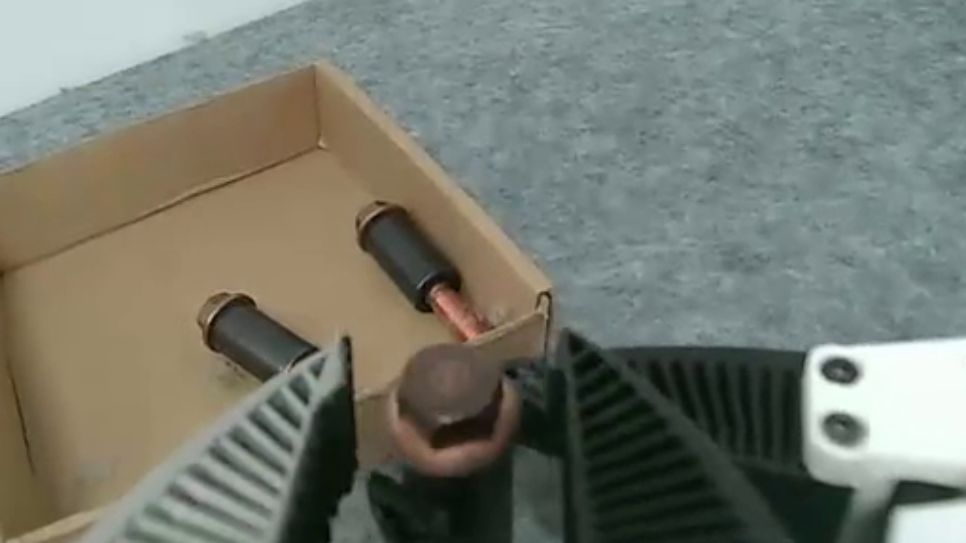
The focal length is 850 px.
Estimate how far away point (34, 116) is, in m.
0.392
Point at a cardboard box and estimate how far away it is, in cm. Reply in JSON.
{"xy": [74, 263], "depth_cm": 31.1}
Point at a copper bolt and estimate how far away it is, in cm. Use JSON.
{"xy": [452, 402], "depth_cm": 11.7}
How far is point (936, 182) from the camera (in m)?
0.305
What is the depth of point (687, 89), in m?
0.363
